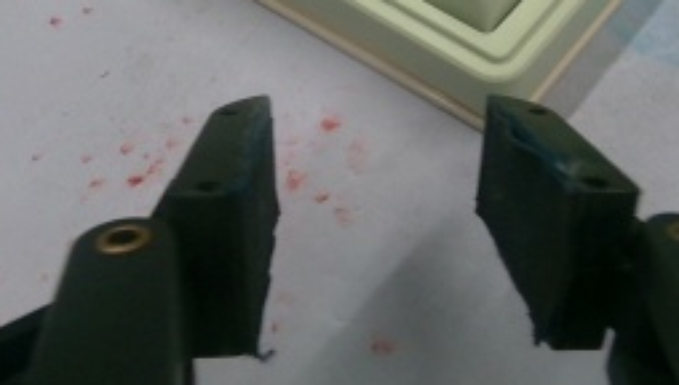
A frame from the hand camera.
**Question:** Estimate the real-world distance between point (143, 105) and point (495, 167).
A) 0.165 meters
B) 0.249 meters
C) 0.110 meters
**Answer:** C)

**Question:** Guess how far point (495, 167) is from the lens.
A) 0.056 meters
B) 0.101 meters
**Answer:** B)

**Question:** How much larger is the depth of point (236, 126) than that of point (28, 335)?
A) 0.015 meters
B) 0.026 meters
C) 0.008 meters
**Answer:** B)

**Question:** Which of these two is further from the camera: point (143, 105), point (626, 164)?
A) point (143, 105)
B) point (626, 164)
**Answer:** A)

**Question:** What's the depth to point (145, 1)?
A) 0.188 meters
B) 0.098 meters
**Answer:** A)

